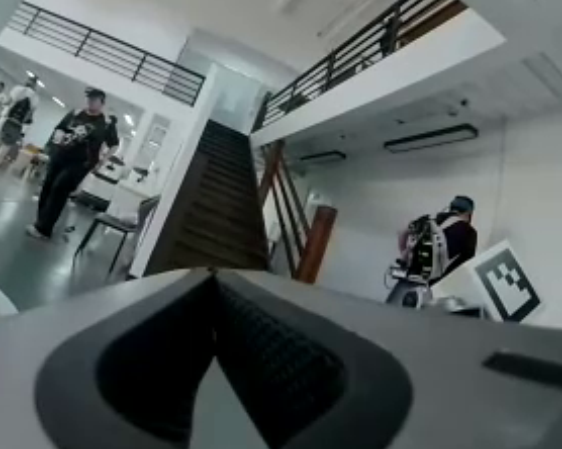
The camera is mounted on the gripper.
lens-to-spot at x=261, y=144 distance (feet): 18.1
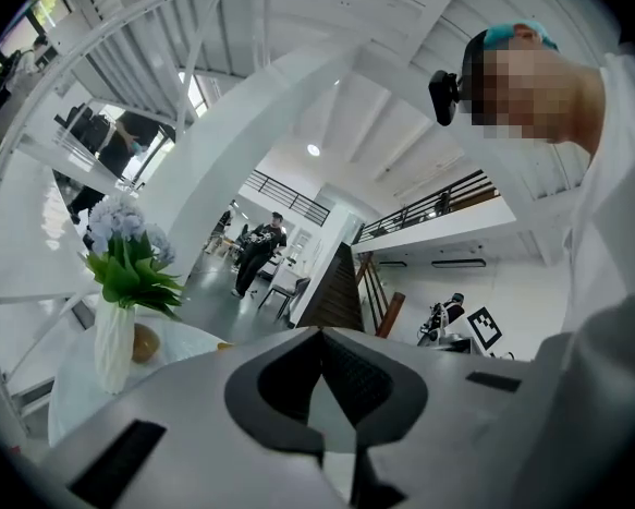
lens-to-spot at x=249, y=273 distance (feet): 8.5
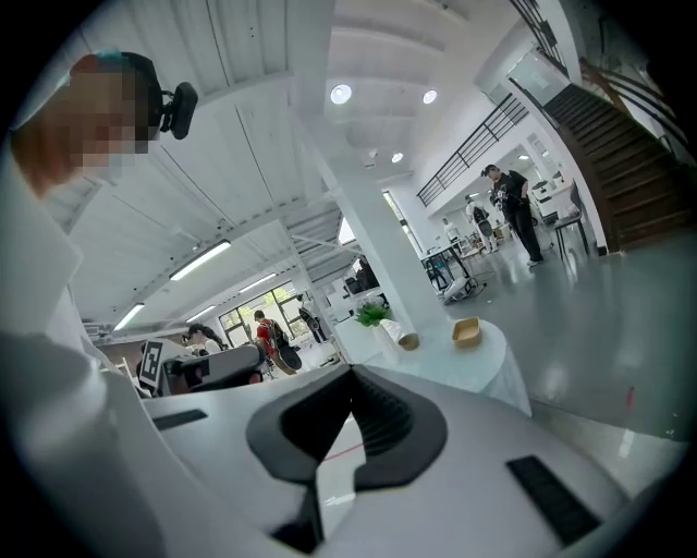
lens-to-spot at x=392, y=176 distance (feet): 20.5
